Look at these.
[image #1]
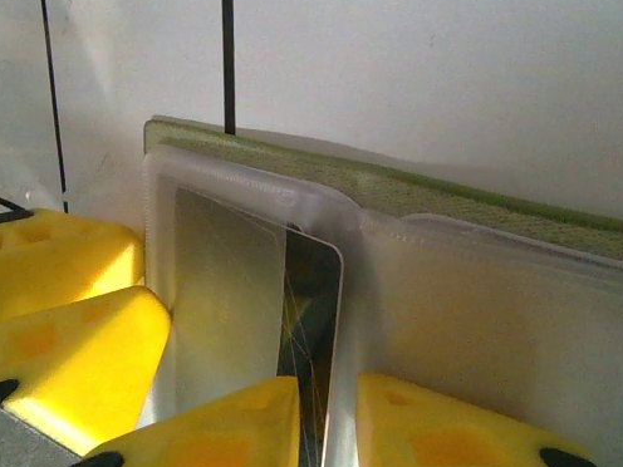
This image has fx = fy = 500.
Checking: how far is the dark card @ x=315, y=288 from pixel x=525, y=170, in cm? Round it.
4 centimetres
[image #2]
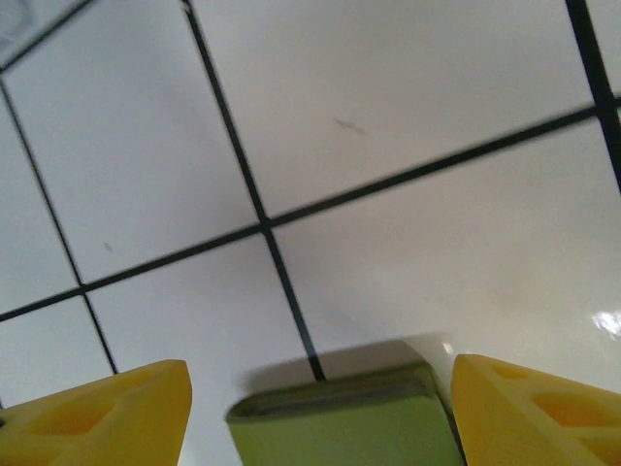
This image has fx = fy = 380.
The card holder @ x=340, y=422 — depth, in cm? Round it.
12 centimetres
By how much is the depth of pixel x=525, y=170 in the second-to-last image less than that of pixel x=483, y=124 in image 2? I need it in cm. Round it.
3 centimetres
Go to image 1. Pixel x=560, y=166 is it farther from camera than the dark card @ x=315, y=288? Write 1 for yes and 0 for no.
0
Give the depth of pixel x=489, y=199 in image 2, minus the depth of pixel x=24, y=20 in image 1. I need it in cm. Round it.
-8 centimetres
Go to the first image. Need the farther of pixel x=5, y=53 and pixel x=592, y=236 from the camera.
pixel x=5, y=53
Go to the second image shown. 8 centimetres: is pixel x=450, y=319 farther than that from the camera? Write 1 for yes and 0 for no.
1
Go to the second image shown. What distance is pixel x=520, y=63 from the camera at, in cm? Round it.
10 centimetres
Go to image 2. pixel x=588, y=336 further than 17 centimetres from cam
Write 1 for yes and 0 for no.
0
